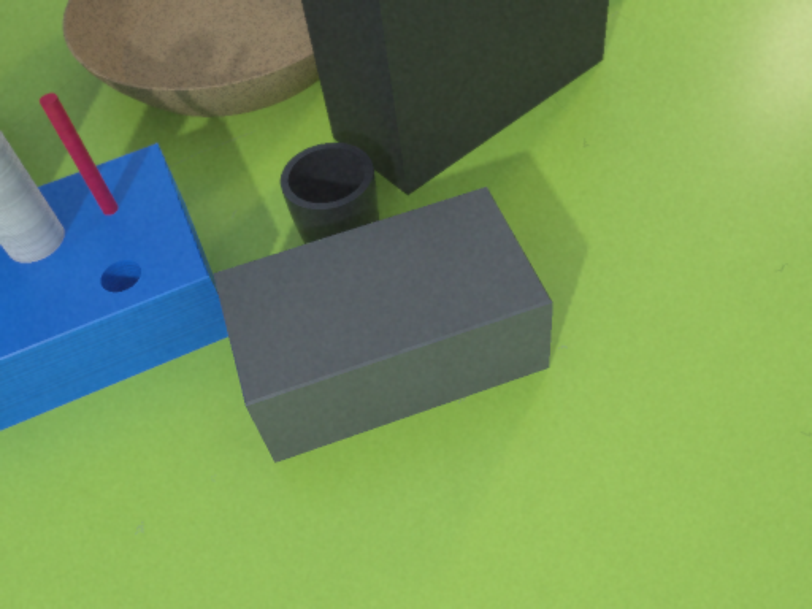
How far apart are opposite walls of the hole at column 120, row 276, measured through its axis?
roughly 1.3 cm
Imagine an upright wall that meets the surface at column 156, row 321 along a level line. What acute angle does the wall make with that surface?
roughly 0 deg
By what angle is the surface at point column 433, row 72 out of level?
roughly 90 deg
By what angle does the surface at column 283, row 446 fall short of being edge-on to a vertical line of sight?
roughly 0 deg
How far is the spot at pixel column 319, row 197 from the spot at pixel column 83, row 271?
roughly 8.7 cm
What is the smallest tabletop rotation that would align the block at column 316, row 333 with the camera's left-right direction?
roughly 18 deg
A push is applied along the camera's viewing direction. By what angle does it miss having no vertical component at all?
roughly 53 deg
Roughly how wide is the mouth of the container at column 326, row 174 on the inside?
roughly 2.6 cm
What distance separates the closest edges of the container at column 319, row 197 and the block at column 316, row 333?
roughly 1.9 cm
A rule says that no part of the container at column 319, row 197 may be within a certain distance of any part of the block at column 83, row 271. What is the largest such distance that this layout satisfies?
roughly 3.2 cm
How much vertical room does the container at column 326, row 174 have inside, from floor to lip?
roughly 2.3 cm
